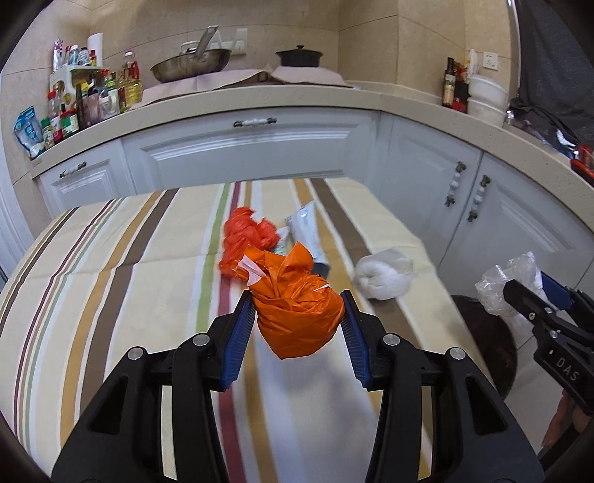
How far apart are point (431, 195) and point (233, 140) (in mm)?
562

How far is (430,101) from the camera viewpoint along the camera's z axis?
0.70 metres

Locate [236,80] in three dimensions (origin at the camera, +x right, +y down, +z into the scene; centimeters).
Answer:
(-17.0, -44.0, 50.6)

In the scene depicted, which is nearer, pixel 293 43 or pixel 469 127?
pixel 469 127

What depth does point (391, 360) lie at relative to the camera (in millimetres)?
68

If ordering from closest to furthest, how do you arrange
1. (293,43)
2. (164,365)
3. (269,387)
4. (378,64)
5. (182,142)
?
1. (164,365)
2. (269,387)
3. (182,142)
4. (378,64)
5. (293,43)

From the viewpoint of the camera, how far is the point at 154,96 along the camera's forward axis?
0.51 metres

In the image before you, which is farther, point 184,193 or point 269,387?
point 184,193

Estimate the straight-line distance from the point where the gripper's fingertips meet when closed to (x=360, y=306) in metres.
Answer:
0.09

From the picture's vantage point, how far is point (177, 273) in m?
0.23

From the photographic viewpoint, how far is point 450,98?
2.025ft

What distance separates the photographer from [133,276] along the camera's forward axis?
0.21 metres

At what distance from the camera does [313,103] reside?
55.7 centimetres

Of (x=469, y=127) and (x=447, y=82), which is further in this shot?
(x=447, y=82)

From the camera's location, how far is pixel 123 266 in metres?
0.23

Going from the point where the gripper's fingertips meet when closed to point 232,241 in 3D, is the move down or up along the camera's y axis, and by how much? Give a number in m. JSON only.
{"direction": "up", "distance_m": 0.034}

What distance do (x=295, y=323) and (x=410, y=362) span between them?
0.172ft

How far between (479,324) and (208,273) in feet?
1.80

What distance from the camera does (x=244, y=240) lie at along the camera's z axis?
21.3 cm

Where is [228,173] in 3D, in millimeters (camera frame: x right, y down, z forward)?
(-201, -192, 624)

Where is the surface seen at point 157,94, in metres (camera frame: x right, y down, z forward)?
(-0.447, -0.461, 0.514)

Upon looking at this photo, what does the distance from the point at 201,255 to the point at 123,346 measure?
0.454 feet

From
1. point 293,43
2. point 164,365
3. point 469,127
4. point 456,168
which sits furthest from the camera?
point 293,43

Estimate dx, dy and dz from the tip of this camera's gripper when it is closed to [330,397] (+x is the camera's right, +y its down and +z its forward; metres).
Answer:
(0.023, 0.077, 0.003)

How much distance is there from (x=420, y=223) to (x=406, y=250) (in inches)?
16.35

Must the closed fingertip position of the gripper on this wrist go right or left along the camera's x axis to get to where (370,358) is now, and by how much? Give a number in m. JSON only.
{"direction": "right", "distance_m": 0.026}

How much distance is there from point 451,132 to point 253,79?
535 millimetres
